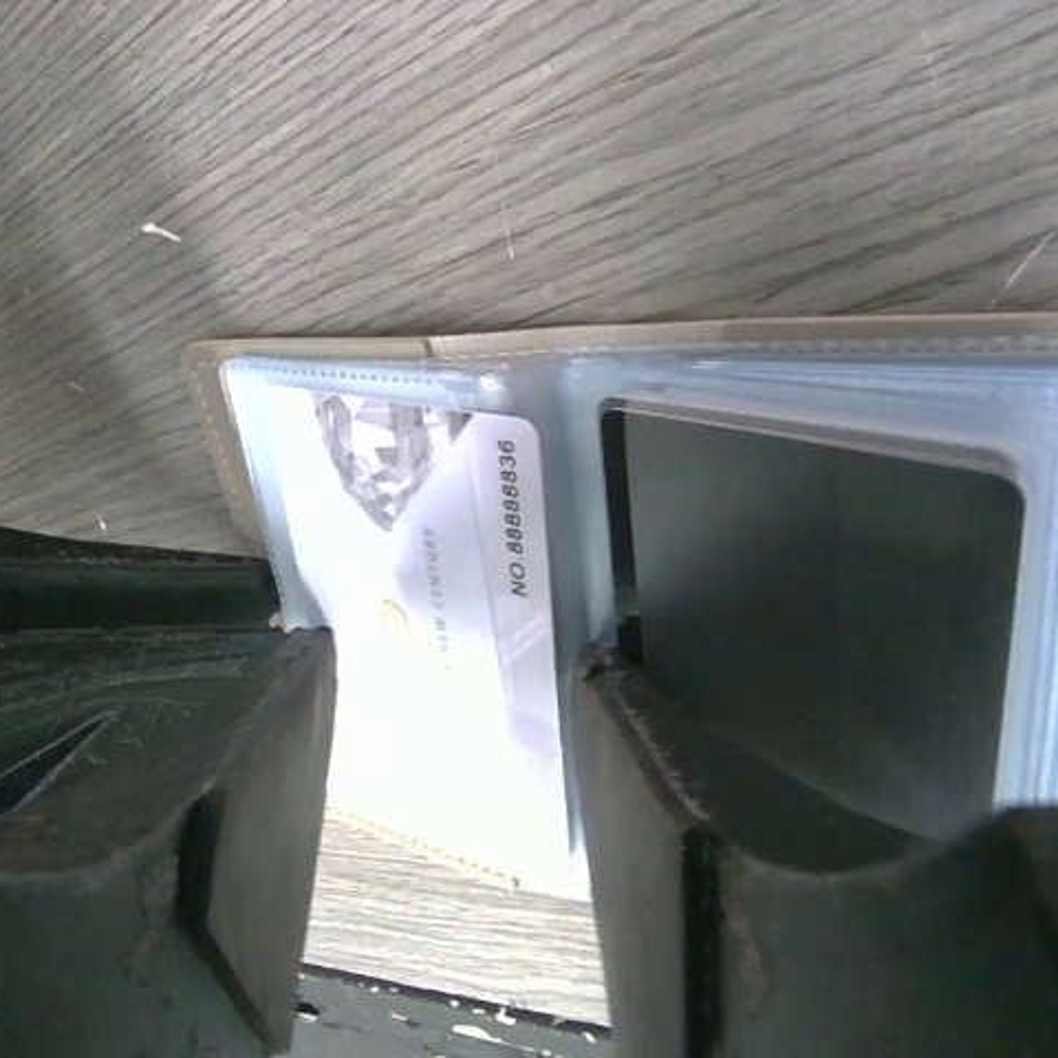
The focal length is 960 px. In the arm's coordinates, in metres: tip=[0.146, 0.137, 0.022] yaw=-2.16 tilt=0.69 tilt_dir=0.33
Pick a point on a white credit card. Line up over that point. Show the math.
White credit card: pixel (413, 483)
Going straight down, the gripper lands at: (470, 638)
Gap right in the picture ≈ -0.010 m
Gap up in the picture ≈ 0.024 m
Picture right, in the arm's axes = (cos(yaw), sin(yaw)) = (cos(-2.16), sin(-2.16)) = (-0.556, -0.831)
Picture up, in the arm's axes = (-sin(yaw), cos(yaw)) = (0.831, -0.556)
Move = gap right × picture right + gap up × picture up = -0.010 × (-0.556, -0.831) + 0.024 × (0.831, -0.556) = (0.026, -0.005) m
Goal = tip + move = (0.146, 0.137) + (0.026, -0.005) = (0.172, 0.132) m
Distance to move = √(0.026² + (-0.005)²) = 0.026 m
Lined up to begin with (within 0.02 m)? 0.026 ≥ 0.02, so no
